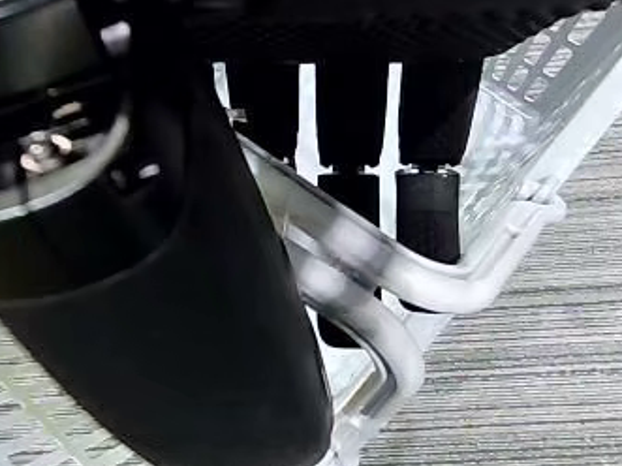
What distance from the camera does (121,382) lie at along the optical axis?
0.068 metres

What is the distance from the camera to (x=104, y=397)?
0.070 metres

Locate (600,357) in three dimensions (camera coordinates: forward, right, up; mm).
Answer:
(607, 311, -134)

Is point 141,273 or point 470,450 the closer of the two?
point 141,273

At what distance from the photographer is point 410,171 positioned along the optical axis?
12.6 cm

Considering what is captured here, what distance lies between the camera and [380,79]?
11.1 cm

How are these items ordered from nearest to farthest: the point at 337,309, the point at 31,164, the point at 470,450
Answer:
the point at 31,164, the point at 337,309, the point at 470,450

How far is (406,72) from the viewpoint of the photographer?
111mm

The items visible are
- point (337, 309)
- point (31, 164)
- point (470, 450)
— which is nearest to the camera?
point (31, 164)

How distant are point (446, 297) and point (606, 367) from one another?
0.587 meters

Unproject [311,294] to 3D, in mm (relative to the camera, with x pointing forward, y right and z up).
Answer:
(103, 0, -11)

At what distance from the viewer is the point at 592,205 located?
2.181 feet

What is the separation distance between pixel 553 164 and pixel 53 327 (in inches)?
7.90

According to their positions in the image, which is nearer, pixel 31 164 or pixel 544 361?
pixel 31 164

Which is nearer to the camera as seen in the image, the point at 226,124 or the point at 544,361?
the point at 226,124

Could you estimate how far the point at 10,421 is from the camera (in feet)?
1.012

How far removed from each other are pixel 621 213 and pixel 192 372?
701mm

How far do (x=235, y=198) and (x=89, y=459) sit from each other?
12.38 inches

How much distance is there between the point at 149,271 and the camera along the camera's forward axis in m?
0.058

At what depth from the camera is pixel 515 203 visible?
193 millimetres

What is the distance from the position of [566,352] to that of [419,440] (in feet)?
0.611

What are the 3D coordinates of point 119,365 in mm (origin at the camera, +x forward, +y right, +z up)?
(66, -22, -15)

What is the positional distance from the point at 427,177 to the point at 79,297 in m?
0.089
